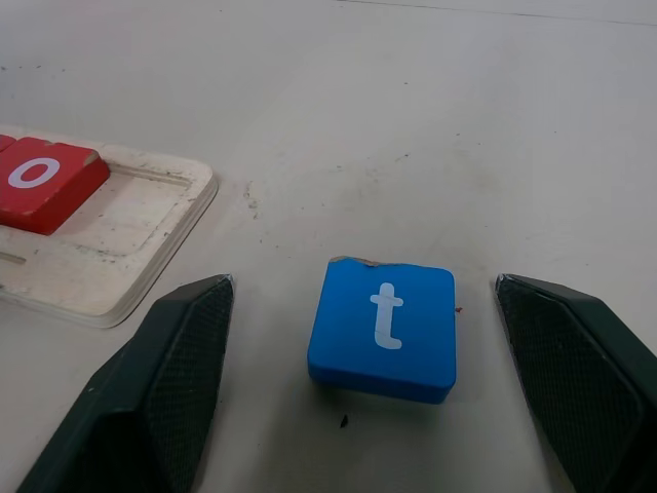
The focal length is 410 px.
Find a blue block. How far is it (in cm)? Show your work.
Position in the image: (384, 331)
Opposite edges: (316, 317), (455, 338)
Size in the image = sqrt((455 - 316)**2 + (338 - 317)**2) = 141 px
Actual size ~ 3.0 cm
Depth = focal length * actual size / size in the image = 410 * 3.0 / 141 = 8.7 cm
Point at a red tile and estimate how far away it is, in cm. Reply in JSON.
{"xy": [48, 179], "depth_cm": 11.5}
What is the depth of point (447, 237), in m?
0.116
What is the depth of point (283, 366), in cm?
9.0
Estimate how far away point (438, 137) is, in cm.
14.5
